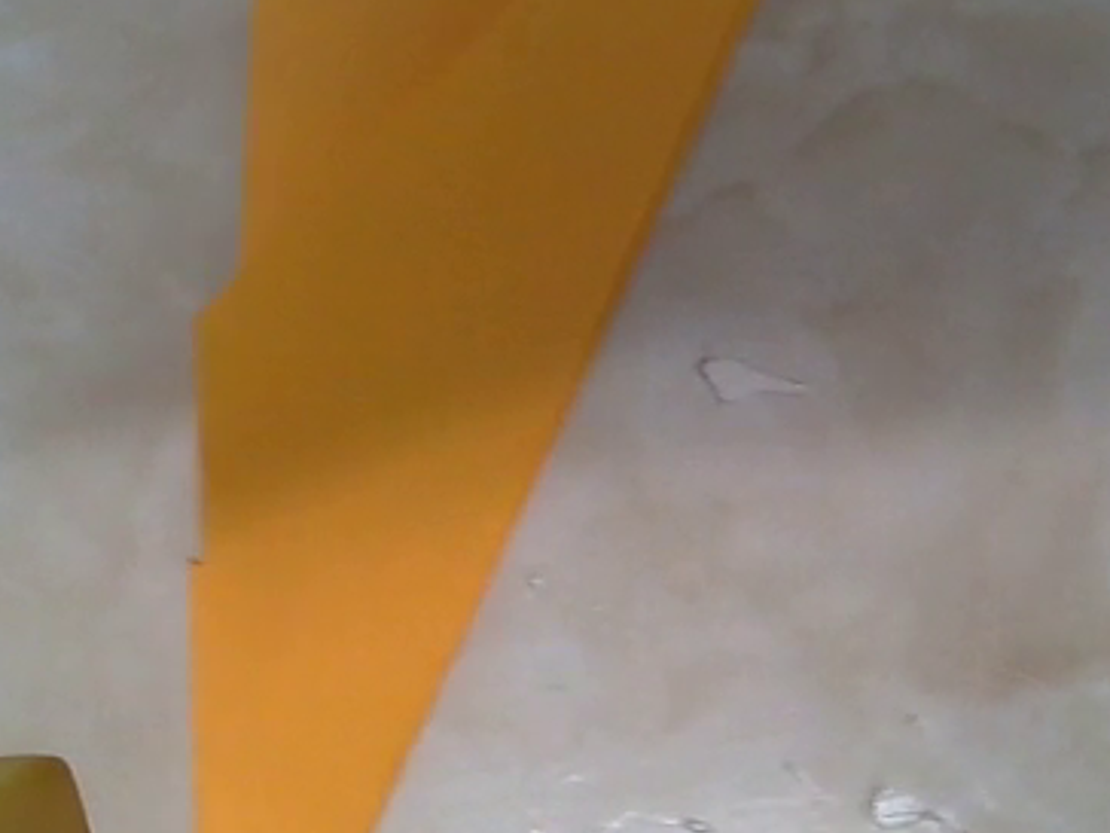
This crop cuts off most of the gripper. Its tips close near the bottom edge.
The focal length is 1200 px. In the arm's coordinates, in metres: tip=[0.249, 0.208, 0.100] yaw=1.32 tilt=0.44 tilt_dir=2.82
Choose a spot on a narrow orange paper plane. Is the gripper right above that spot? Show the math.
Narrow orange paper plane: pixel (416, 419)
Spot straight below the gripper: (656, 588)
Offset right in the image: about -0.037 m
Offset up in the image: about 0.026 m
Image right, in the arm's axes = (cos(yaw), sin(yaw)) = (cos(1.32), sin(1.32)) = (0.248, 0.969)
Image up, in the arm's axes = (-sin(yaw), cos(yaw)) = (-0.969, 0.248)
Move = offset right * image right + offset up * image up = -0.037 * (0.248, 0.969) + 0.026 * (-0.969, 0.248) = (-0.034, -0.029) m
New position = tip + move = (0.249, 0.208) + (-0.034, -0.029) = (0.215, 0.179) m
Length of the move = sqrt((-0.034)^2 + (-0.029)^2) = 0.045 m
Lined up (within 0.02 m)? 0.045 >= 0.02, so no
